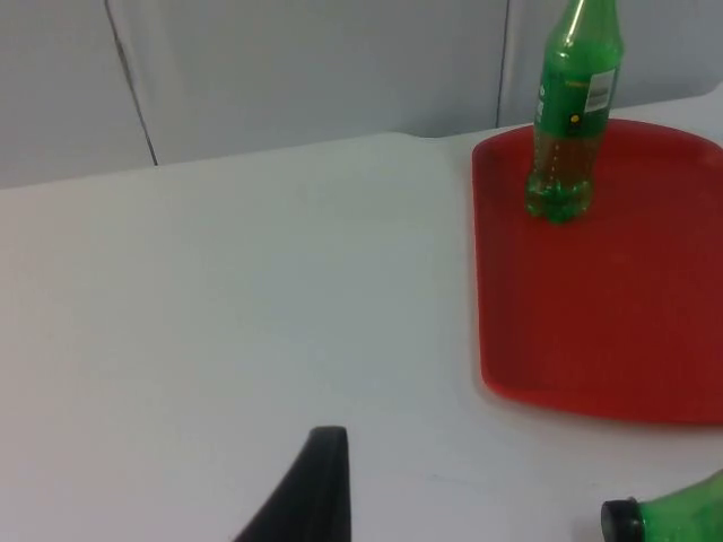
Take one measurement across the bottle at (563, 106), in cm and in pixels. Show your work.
Actual size ≈ 5.8 cm
Endpoints: (539, 101), (608, 116)
Size in pixels = √((608 − 539)² + (116 − 101)²) = 71 px
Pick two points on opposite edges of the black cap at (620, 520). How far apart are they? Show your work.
Actual size ≈ 2.4 cm
Endpoints: (601, 520), (642, 520)
Size in pixels = 642 − 601 = 41 px
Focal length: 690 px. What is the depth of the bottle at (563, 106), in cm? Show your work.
Distance = focal length × actual size / size in pixels = 690 × 5.8 / 71 = 56.4 cm
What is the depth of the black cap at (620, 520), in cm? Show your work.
Distance = focal length × actual size / size in pixels = 690 × 2.4 / 41 = 40.4 cm
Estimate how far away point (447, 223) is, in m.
0.666
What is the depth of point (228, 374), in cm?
54.0
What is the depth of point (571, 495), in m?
0.455
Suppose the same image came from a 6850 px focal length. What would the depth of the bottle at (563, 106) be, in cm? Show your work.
Distance = focal length × actual size / size in pixels = 6850 × 5.8 / 71 = 559.6 cm
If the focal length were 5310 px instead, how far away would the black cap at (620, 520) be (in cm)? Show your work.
Distance = focal length × actual size / size in pixels = 5310 × 2.4 / 41 = 310.8 cm
